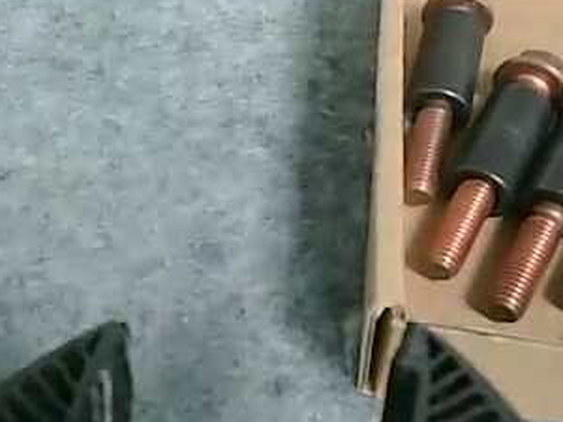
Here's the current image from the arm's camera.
The camera depth at the spot at pixel (284, 53) is 10.7 in.
Measured from the camera, the closer of the spot at pixel (393, 184) and the spot at pixel (547, 312) is the spot at pixel (393, 184).
From where the picture was taken, the spot at pixel (62, 49) is about 10.6 in away.
The picture puts the spot at pixel (55, 334) at a depth of 8.2 in.
From the spot at pixel (62, 49) to the spot at pixel (393, 184) it is 5.3 in.
The distance between the lens and the spot at pixel (282, 282) is 8.6 in.
